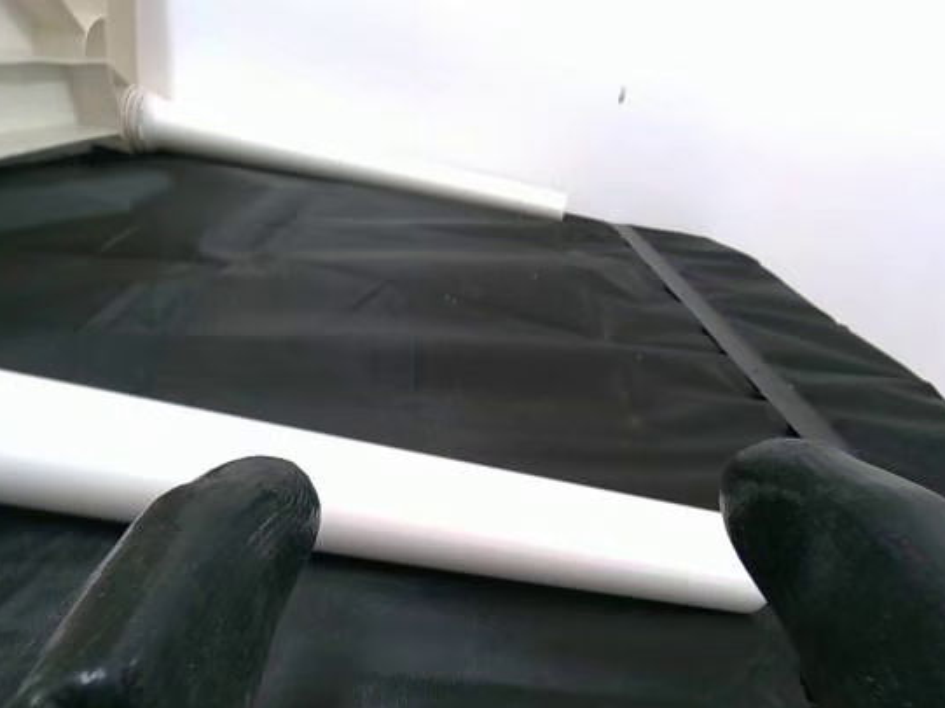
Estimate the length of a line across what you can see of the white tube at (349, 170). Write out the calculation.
True size ≈ 34.0 cm
Opposite edges: (123, 115), (527, 214)
Size in pixels = √((527 − 123)² + (214 − 115)²) = 416 px
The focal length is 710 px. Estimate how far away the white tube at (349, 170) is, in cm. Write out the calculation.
Depth = focal length × true size / size in pixels = 710 × 34.0 / 416 = 58.0 cm
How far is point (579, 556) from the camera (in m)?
0.178
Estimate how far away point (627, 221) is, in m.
0.640
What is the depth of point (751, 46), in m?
0.584
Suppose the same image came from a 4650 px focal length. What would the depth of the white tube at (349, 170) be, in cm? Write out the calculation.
Depth = focal length × true size / size in pixels = 4650 × 34.0 / 416 = 380.0 cm
